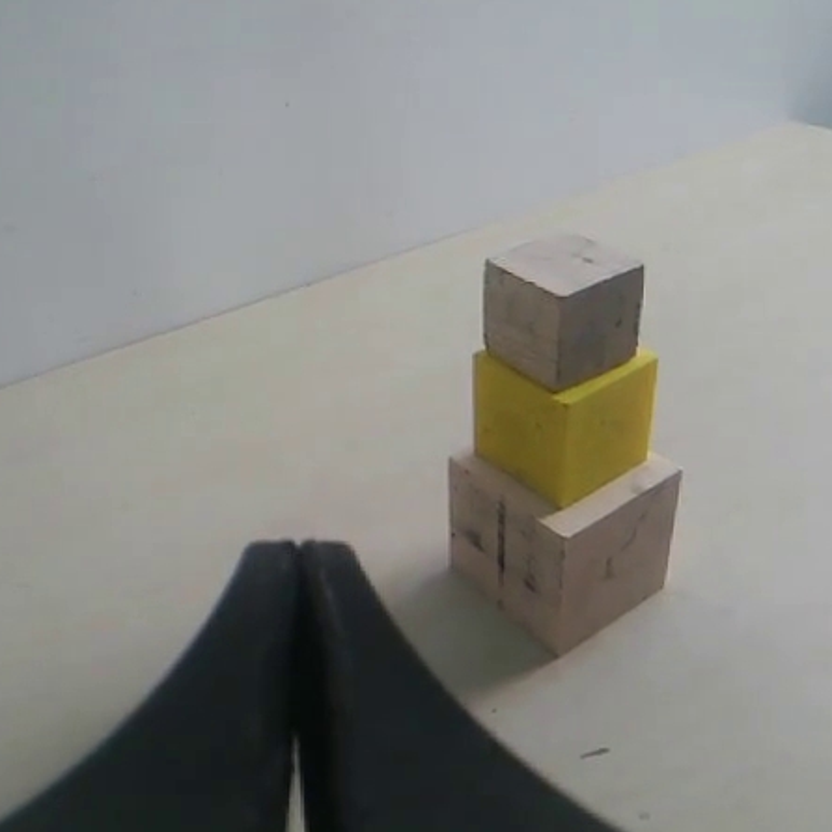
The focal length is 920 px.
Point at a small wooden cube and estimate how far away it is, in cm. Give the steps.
Pixel: (564, 295)
Opposite edges: (484, 313), (640, 313)
Span in pixels = 640 - 484 = 156 px
Actual span ≈ 6.8 cm
Distance = focal length × actual span / span in pixels = 920 × 6.8 / 156 = 40.1 cm
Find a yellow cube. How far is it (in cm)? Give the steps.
Pixel: (568, 443)
Opposite edges: (474, 428), (650, 428)
Span in pixels = 650 - 474 = 176 px
Actual span ≈ 8.2 cm
Distance = focal length × actual span / span in pixels = 920 × 8.2 / 176 = 42.9 cm
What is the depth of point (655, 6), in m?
0.87
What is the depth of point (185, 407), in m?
0.68
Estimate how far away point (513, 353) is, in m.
0.42
